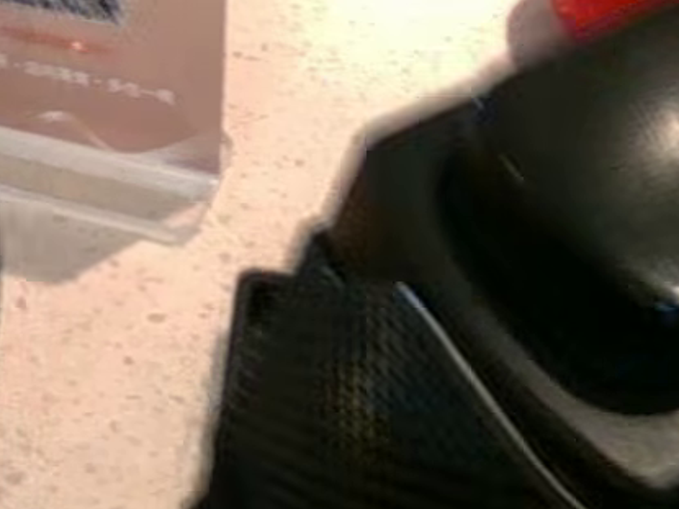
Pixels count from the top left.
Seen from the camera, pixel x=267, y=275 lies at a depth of 0.29 metres.
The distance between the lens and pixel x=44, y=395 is 0.27 metres.
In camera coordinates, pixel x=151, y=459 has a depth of 0.26 metres.
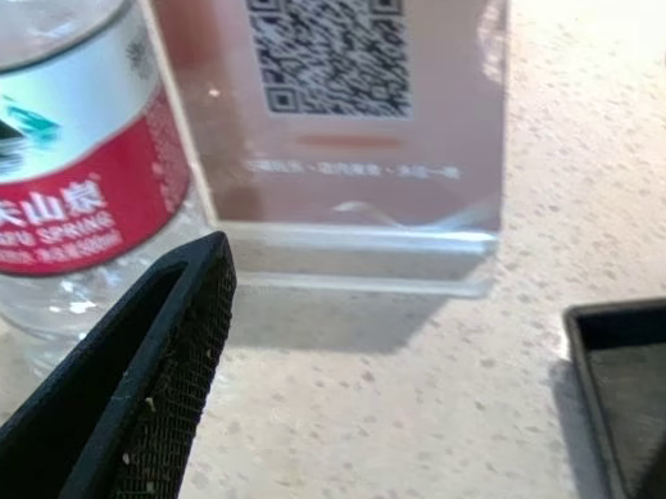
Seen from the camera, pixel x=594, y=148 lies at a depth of 0.33 metres.
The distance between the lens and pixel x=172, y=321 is 0.11 metres.
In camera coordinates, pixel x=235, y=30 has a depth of 0.26 metres.
